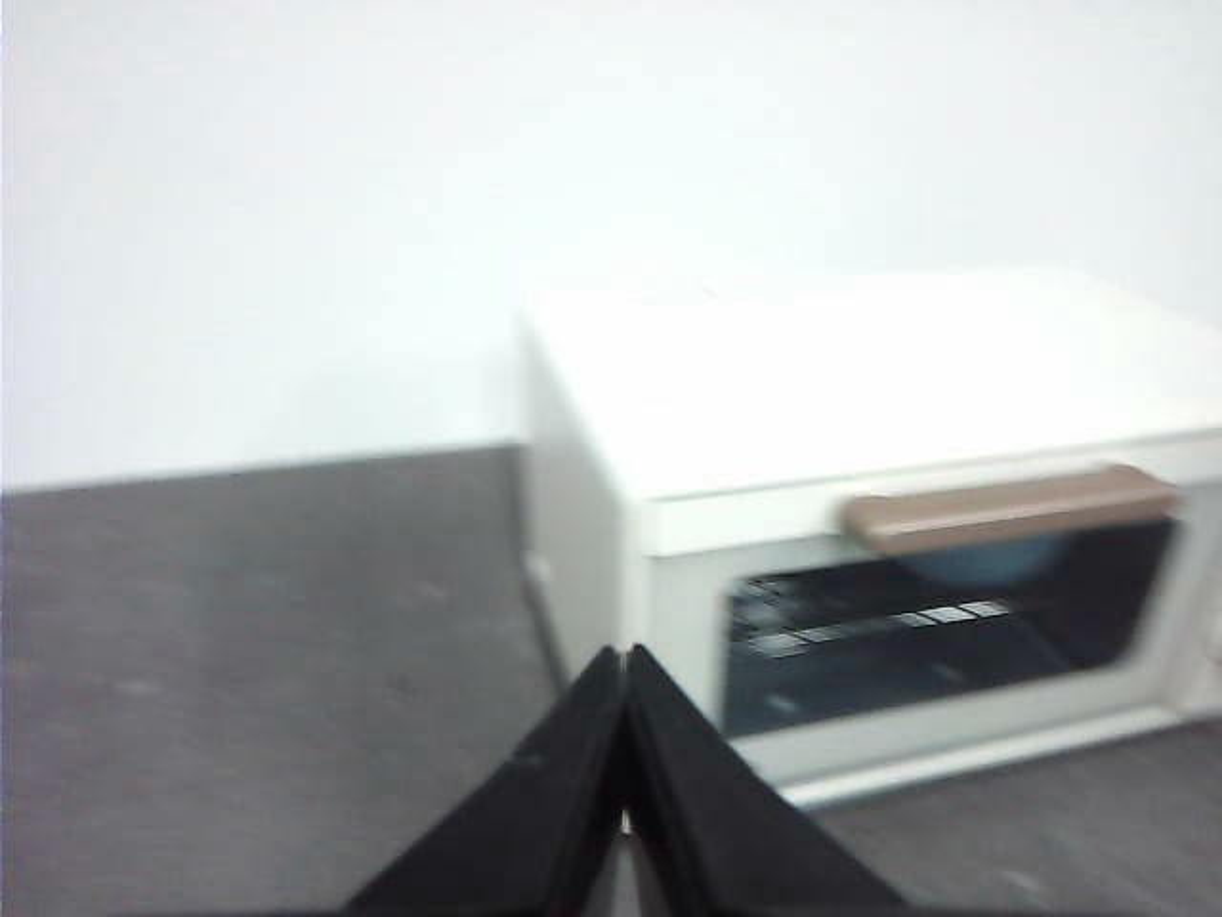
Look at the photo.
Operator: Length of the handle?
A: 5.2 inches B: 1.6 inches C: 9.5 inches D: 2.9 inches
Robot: A: 5.2 inches
